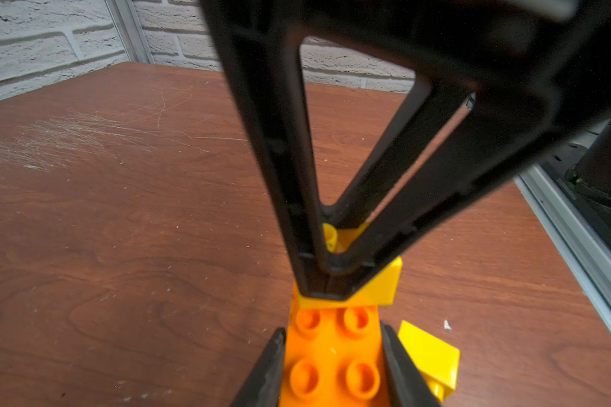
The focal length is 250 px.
Operator: If I'm the end effector, what's the offset to the yellow lego brick @ x=433, y=354 from my fingertips, in cm? Round it. Tell me briefly.
Robot: Roughly 5 cm right, 4 cm down and 1 cm forward.
